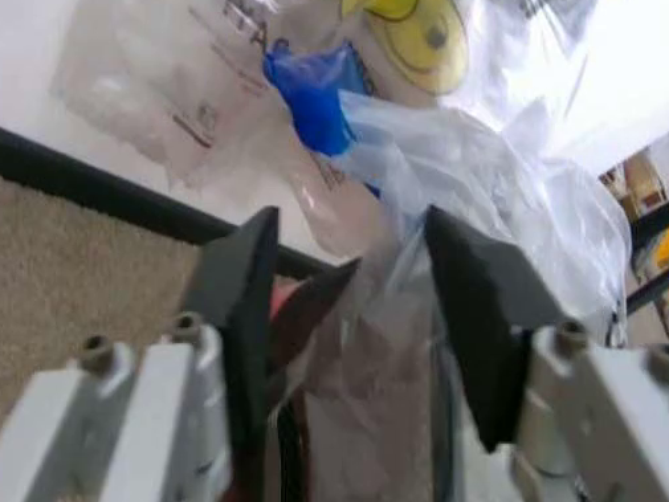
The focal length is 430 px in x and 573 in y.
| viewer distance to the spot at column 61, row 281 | 0.44 m. |
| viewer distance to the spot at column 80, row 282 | 0.45 m. |
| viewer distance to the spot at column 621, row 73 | 0.50 m. |
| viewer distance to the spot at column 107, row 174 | 0.46 m. |
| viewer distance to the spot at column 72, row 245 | 0.45 m. |
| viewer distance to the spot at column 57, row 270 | 0.44 m. |
